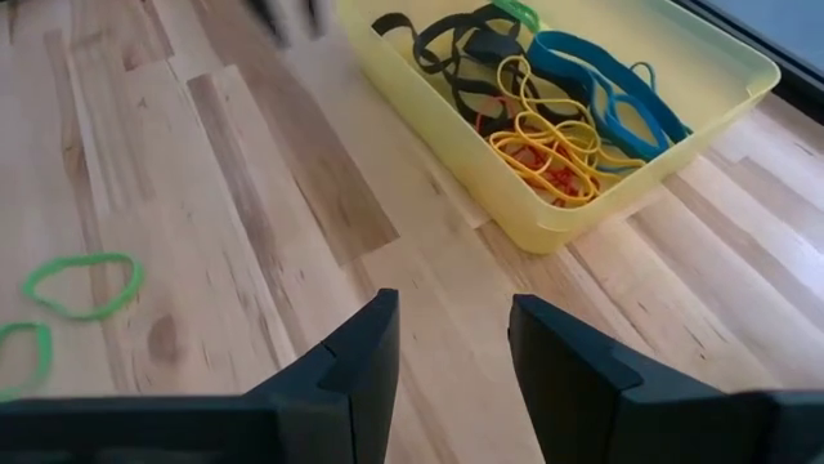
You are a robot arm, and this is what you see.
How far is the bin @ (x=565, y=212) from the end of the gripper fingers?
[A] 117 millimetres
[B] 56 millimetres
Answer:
[A] 117 millimetres
